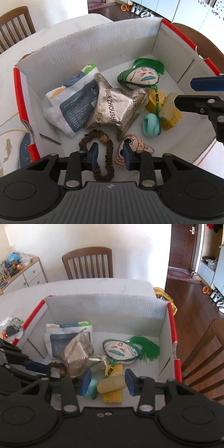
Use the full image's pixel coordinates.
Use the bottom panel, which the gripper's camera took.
A string stretched from the yellow carton at [113, 396] to the point at [184, 283] would measure 2425 mm.
In terms of distance to the camera, between the point at [196, 303] and the yellow carton at [113, 396] the larger belongs to the point at [196, 303].
The estimated distance from the point at [207, 350] to the point at [196, 303] is 892 mm.
The distance between the lens and the point at [193, 323] is 1311 mm.
The estimated depth of the point at [207, 350] from the camera is 1003 mm.
For the point at [184, 283] versus the point at [33, 253], the deeper object is the point at [184, 283].
From the viewpoint of this photo, the point at [139, 268] is 1079 mm away.
The actual distance between the point at [139, 268] and the point at [33, 253] is close to 1109 mm.
